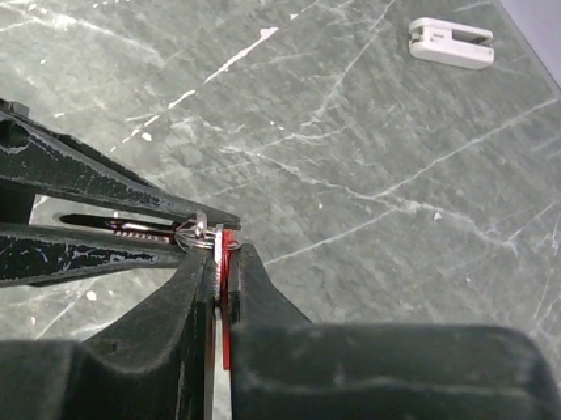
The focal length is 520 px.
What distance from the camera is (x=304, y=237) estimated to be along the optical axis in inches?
19.46

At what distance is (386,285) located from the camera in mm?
525

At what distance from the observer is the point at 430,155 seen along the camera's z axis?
56.7 cm

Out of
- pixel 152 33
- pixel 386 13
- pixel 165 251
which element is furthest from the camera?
pixel 386 13

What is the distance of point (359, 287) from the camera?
1.682 ft

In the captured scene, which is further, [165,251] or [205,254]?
[165,251]

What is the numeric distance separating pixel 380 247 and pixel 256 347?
1.656 ft

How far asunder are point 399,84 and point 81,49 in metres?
0.327

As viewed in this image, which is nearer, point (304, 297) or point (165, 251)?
point (165, 251)

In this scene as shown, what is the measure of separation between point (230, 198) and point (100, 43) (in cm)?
17.7

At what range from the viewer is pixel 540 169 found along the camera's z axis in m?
0.633

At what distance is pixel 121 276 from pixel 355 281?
22.4 cm

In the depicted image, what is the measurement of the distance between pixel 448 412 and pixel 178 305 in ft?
0.224

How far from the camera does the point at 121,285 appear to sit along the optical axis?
0.420m

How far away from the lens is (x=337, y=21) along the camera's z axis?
1.764 feet

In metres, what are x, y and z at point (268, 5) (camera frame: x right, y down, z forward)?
(-0.013, -0.204, 0.506)

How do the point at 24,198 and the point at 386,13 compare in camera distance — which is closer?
the point at 24,198

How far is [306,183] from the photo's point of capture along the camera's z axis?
0.501 m

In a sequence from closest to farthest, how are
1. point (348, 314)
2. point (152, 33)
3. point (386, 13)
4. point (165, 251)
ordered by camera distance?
point (165, 251)
point (152, 33)
point (348, 314)
point (386, 13)

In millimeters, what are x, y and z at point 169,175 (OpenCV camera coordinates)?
(-97, -30, 447)

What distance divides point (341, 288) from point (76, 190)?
388mm

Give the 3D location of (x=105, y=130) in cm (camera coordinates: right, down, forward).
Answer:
(-14.9, -6.8, 42.8)

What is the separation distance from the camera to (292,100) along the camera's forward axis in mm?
505
